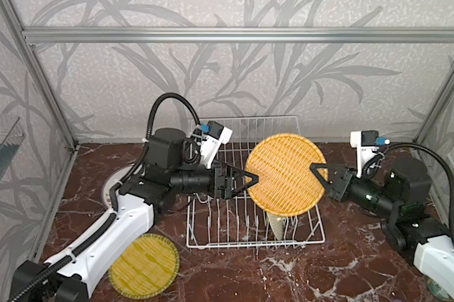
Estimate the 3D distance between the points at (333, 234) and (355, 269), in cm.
11.1
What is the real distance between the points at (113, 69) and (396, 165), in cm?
81.9
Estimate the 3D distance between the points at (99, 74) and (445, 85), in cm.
102.9
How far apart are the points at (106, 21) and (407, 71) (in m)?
0.864
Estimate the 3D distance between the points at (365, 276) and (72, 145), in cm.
100.7
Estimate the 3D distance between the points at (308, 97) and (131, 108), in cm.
56.5
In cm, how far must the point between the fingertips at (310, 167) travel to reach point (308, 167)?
0.6
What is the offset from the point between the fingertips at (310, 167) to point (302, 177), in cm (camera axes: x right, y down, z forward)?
-1.6, 2.1, 0.8
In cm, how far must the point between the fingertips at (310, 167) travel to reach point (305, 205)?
8.2
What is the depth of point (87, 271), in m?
0.469
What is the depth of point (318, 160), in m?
0.771
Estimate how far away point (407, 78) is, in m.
1.103
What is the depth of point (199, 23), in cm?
96.3
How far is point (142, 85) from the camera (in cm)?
111.2
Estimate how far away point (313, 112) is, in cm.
119.7
